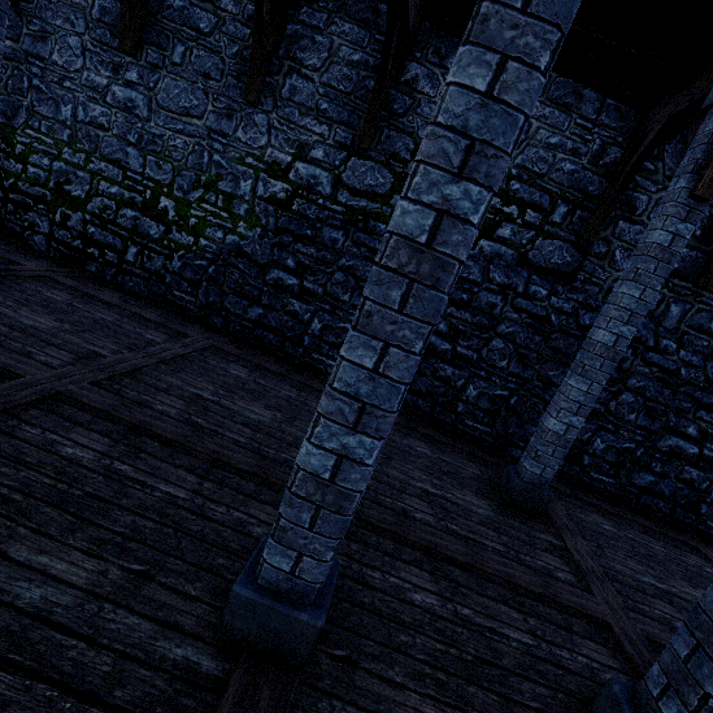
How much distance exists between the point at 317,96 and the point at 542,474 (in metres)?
6.98

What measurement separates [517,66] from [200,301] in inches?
290

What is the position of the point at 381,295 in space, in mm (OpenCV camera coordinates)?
(116, -272, 1898)

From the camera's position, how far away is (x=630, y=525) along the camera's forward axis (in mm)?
6275

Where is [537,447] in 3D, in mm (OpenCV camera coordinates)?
(2349, 1187, 5224)

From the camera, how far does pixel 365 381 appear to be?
77.8 inches

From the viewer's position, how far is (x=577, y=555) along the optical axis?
465 cm

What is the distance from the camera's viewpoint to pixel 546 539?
4.81 meters

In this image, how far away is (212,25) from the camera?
740 cm

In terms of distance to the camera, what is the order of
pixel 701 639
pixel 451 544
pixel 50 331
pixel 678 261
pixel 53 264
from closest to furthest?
pixel 701 639, pixel 451 544, pixel 50 331, pixel 678 261, pixel 53 264

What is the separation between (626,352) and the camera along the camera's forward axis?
6.82 metres

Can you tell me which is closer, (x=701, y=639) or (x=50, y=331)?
(x=701, y=639)

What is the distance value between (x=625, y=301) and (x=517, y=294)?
2340mm

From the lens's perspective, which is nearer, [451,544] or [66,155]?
[451,544]

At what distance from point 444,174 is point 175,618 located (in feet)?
8.90

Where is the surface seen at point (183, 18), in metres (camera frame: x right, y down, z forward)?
(-2.87, -5.62, 7.45)

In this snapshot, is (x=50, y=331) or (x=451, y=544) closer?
(x=451, y=544)

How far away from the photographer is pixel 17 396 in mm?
3760

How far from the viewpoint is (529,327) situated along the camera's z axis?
6976mm

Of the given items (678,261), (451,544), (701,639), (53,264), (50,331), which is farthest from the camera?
(53,264)

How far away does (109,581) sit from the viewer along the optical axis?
2.42 metres

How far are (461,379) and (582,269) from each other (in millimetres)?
2768

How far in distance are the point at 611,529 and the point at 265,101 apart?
349 inches
